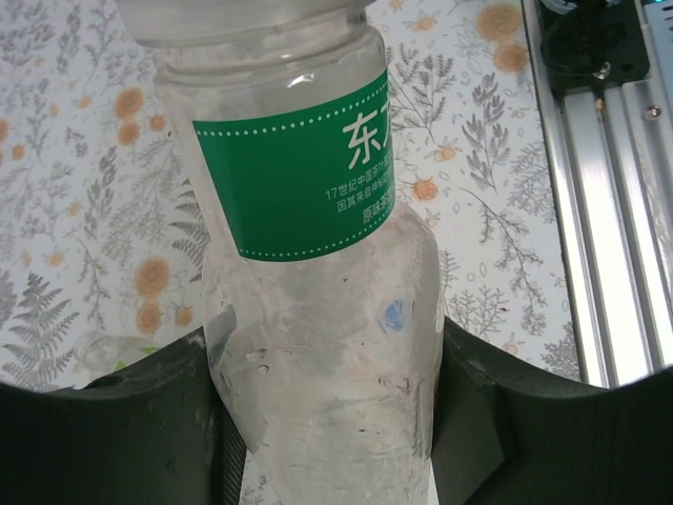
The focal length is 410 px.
How far away does the bottle near <323, 318> sit from the point where this was shot in inches? Roughly is fine.
3 in

Measured side to side, is the green label larger than 0.7 in? True or false?
true

